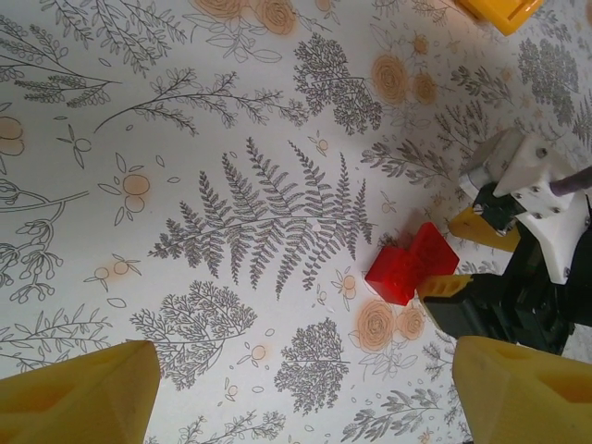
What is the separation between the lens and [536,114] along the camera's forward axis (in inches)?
16.48

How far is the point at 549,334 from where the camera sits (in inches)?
8.13

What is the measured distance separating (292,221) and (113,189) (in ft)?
0.353

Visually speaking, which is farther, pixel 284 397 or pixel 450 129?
pixel 450 129

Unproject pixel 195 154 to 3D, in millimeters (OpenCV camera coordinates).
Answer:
(-59, -38, 205)

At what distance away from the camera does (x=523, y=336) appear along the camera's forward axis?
214mm

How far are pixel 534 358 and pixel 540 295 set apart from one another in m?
0.149

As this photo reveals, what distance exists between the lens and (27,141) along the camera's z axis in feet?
0.536

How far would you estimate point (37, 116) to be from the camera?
6.52 inches

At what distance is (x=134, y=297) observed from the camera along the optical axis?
186 millimetres

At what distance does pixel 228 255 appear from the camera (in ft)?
0.701

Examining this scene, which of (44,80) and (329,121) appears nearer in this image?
(44,80)

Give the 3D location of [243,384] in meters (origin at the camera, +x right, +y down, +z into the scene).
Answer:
(-0.034, 0.098, 0.217)

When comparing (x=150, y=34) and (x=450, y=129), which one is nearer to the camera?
(x=150, y=34)

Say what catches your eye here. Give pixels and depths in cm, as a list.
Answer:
- red legos (412, 268): 26.7 cm

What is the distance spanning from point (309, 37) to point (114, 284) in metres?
0.201

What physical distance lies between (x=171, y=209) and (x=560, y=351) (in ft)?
0.799

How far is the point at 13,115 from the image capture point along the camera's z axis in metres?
0.161
